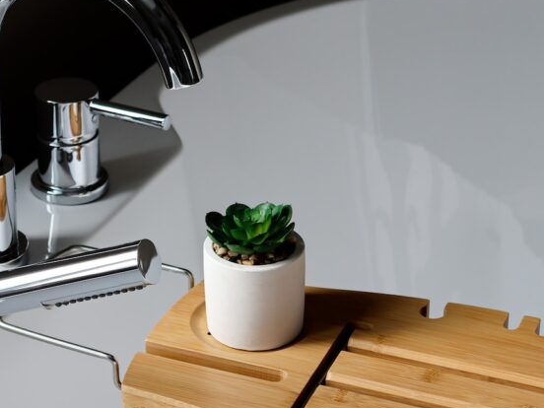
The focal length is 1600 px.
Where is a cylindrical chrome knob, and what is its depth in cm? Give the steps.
Position in the image: (77, 139)
Edges: (52, 203), (96, 87)
Size in pixels = √((96 - 52)² + (203 - 87)²) = 124 px
Real size ≈ 9.6 cm
Depth = focal length · real size / size in pixels = 1600 · 9.6 / 124 = 123.9 cm
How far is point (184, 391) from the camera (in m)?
1.017
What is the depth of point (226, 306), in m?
1.042
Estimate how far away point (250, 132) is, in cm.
157.6
